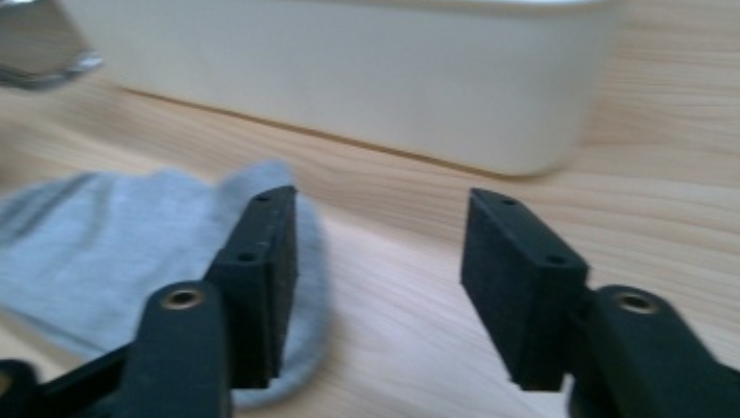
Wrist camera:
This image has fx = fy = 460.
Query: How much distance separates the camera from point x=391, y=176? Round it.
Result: Roughly 0.20 m from the viewpoint.
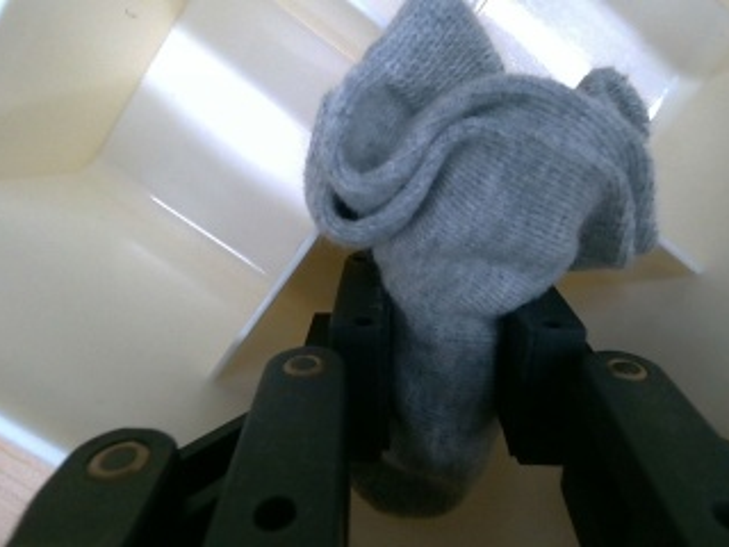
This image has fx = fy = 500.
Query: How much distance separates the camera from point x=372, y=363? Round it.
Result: Roughly 0.08 m from the viewpoint.
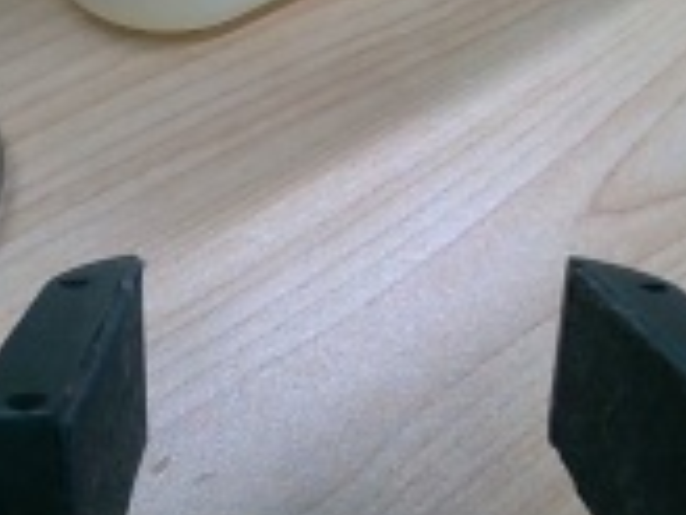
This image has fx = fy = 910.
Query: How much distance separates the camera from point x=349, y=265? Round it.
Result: Roughly 0.15 m from the viewpoint.
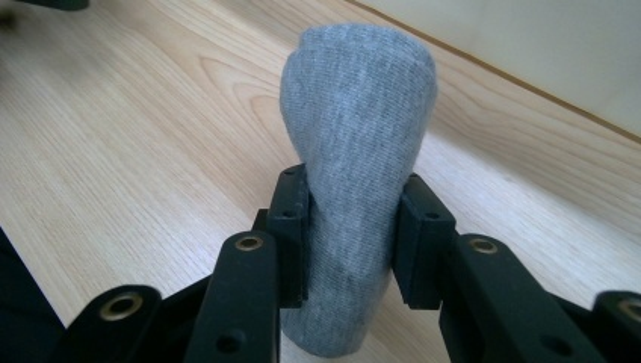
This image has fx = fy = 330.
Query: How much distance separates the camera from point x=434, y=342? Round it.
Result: Roughly 0.12 m from the viewpoint.
